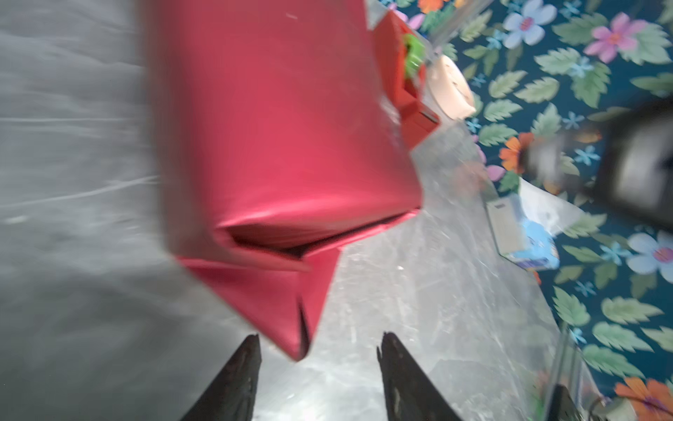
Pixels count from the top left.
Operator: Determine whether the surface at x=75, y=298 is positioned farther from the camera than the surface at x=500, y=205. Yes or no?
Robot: no
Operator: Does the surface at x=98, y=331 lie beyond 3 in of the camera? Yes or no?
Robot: yes
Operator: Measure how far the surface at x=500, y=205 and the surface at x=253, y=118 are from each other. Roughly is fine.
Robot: 20 in
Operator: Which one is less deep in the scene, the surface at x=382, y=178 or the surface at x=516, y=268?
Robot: the surface at x=382, y=178
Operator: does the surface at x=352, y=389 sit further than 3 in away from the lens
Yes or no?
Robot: yes
